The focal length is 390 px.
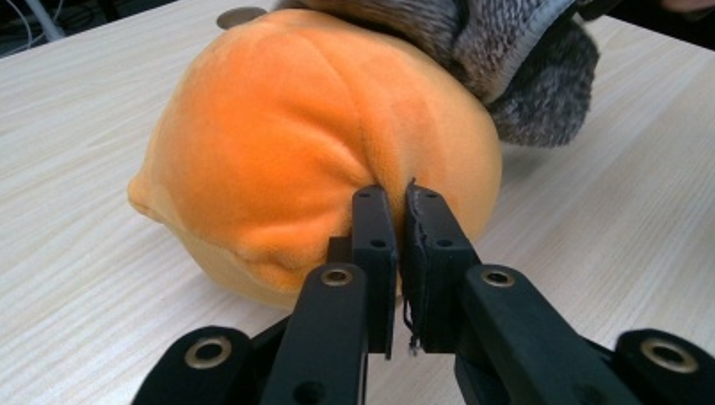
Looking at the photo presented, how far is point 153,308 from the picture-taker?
0.18 m

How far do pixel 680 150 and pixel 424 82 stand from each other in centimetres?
22.8

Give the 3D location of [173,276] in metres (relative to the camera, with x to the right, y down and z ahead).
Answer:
(-0.092, 0.037, 0.194)

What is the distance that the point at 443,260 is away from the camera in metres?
0.07

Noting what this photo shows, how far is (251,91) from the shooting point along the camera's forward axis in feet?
0.32

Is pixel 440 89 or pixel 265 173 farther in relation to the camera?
pixel 440 89

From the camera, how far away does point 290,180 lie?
0.10 meters

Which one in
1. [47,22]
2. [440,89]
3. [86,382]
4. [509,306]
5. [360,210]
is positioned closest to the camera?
[509,306]

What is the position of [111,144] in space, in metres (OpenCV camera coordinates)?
(-0.164, -0.039, 0.258)

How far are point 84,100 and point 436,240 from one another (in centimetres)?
31.8

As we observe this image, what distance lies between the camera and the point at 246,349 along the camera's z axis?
59mm

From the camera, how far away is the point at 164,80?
1.002 feet

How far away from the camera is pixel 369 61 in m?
0.10

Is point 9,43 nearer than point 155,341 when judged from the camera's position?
No

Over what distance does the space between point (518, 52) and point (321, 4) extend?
0.229 feet

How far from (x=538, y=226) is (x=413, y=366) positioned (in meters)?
0.10

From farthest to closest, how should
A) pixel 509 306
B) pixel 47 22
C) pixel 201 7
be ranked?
pixel 47 22
pixel 201 7
pixel 509 306

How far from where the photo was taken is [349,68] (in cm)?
9.9

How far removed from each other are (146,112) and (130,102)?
0.02 metres

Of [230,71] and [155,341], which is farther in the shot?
[155,341]

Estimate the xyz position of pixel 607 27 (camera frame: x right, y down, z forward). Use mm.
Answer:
(227, -159, 344)

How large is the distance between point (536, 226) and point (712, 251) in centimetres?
8.8

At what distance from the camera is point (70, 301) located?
0.611 ft
